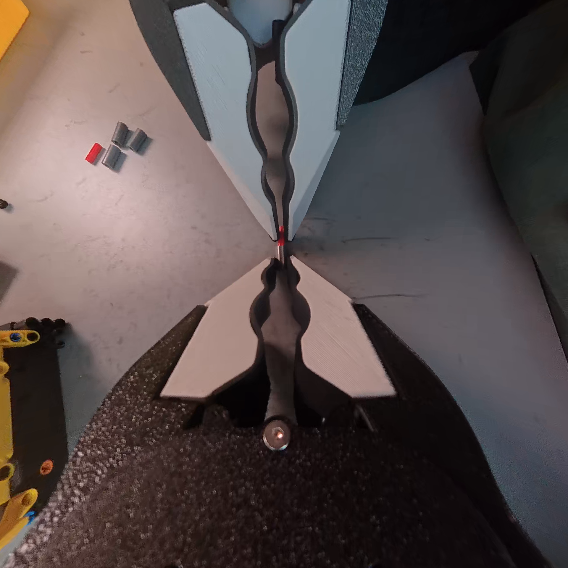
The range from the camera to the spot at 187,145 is 7.1 in.
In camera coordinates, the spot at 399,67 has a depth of 6.2 in.
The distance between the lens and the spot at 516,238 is 5.6 in.
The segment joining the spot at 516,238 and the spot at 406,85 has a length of 5.0 in.
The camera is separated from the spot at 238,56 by 3.6 in.
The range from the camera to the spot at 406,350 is 3.0 in.
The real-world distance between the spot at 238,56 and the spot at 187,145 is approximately 4.1 in.
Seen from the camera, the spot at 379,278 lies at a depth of 5.8 in.
